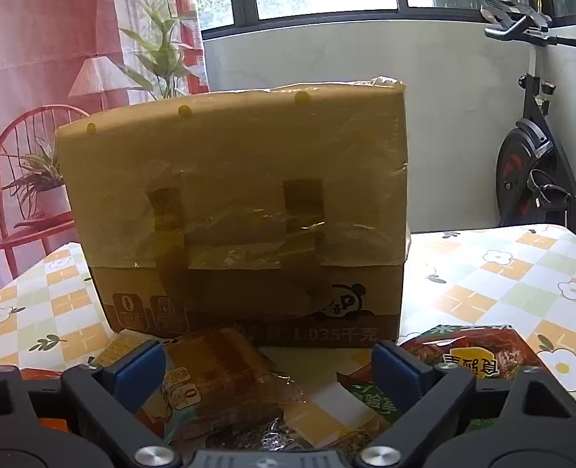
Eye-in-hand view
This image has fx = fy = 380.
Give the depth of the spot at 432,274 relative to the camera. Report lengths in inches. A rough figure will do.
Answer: 17 in from the camera.
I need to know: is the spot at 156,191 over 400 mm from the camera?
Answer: No
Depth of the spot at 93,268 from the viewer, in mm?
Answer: I'd estimate 340 mm.
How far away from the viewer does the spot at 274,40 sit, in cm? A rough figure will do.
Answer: The depth is 153 cm.
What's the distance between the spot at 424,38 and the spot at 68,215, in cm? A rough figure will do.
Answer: Close to 153 cm.
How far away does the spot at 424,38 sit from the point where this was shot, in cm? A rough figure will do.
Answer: Roughly 144 cm from the viewpoint.
